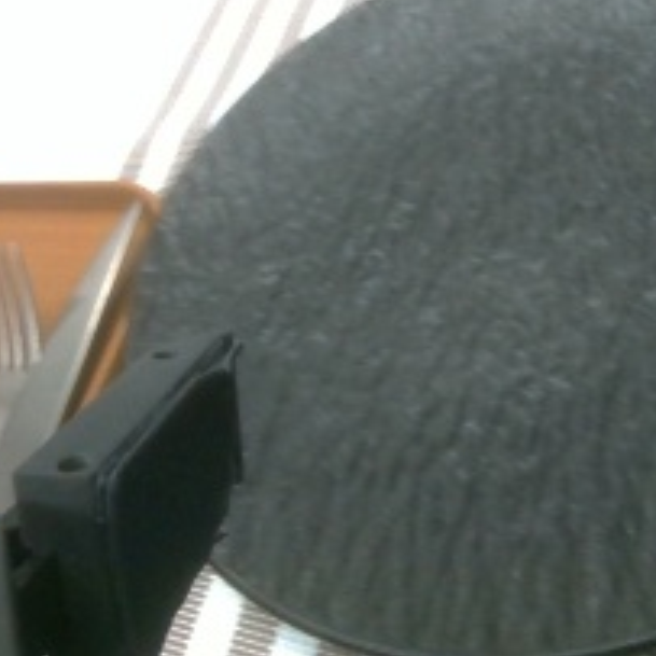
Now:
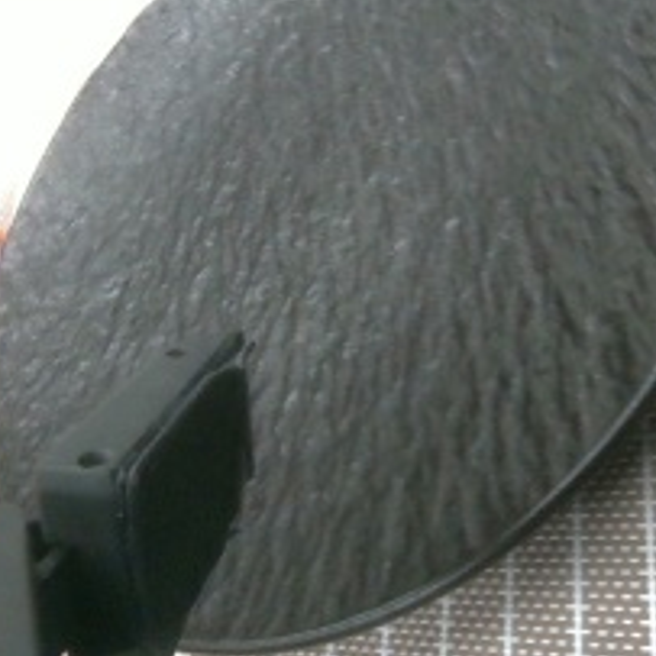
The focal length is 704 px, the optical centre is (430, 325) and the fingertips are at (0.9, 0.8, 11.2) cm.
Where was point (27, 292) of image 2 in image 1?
[180, 258]
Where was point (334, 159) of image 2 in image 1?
[527, 206]
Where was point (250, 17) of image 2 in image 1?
[447, 49]
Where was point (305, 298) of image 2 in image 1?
[487, 331]
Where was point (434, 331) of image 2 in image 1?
[631, 393]
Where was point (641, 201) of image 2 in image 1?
out of view
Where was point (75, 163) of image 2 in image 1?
[245, 143]
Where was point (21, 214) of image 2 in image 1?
[181, 180]
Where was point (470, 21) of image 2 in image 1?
out of view
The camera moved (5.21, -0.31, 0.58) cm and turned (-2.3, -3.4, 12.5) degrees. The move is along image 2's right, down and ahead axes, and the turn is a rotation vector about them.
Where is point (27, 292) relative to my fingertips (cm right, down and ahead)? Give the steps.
Match in image 1: (180, 258)
Lens distortion: small
With the camera's turn undone = (180, 258) rotated by (2.3, 3.4, -12.5) degrees = (214, 282)
Parallax in x = 214 - 27 = 187 px
Pixels from centre = 214 - 430 = -216 px
Depth = (focal length * move right - pixels from centre * move ahead) / parallax = (704 * 5.21 - (-216) * 0.58) / 187 = (3667.84 - (-125.28)) / 187 = 3793.12 / 187 = 20.3 cm
Right of the camera = (x - centre x) * depth / focal length = (27 - 430) * 20.3 / 704 = -11.6 cm
Down from the camera = (y - centre y) * depth / focal length = (292 - 325) * 20.3 / 704 = -1.0 cm
Offset = (right, down, depth) - fingertips = (-11.6, -1.0, 20.3) - (0.9, 0.8, 11.2) = (-12.5, -1.8, 9.1) cm
Between the fingers? no
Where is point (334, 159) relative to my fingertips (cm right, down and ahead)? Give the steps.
Match in image 1: (527, 206)
Lens distortion: small
With the camera's turn undone = (527, 206) rotated by (2.3, 3.4, -12.5) degrees = (539, 153)
Parallax in x = 539 - 334 = 205 px
Pixels from centre = 539 - 430 = 109 px
Depth = (focal length * move right - pixels from centre * move ahead) / parallax = (704 * 5.21 - 109 * 0.58) / 205 = (3667.84 - 63.22) / 205 = 3604.62 / 205 = 17.6 cm
Right of the camera = (x - centre x) * depth / focal length = (334 - 430) * 17.6 / 704 = -2.4 cm
Down from the camera = (y - centre y) * depth / focal length = (159 - 325) * 17.6 / 704 = -4.2 cm
Offset = (right, down, depth) - fingertips = (-2.4, -4.2, 17.6) - (0.9, 0.8, 11.2) = (-3.3, -5.0, 6.4) cm
Between the fingers? no
